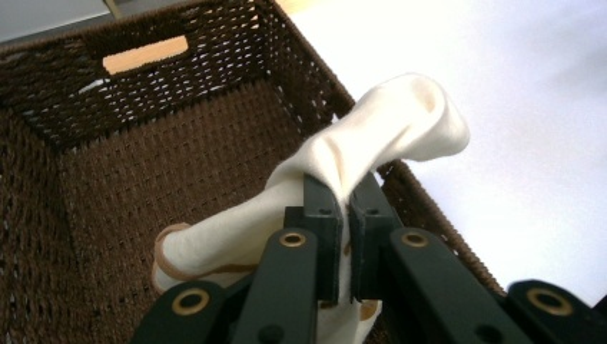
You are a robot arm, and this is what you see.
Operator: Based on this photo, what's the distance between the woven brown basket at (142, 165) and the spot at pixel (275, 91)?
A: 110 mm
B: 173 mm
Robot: B
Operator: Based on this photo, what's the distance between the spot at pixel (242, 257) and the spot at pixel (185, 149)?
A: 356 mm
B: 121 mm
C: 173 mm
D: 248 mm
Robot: D
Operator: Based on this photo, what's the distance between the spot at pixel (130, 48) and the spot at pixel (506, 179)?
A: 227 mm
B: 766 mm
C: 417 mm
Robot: C
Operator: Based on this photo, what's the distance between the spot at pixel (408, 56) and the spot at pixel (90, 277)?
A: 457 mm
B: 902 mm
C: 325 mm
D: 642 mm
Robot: A
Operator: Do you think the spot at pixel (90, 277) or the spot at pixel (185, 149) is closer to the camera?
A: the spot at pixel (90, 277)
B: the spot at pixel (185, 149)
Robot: A
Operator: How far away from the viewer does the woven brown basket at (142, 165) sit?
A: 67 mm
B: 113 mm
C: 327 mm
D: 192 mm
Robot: C
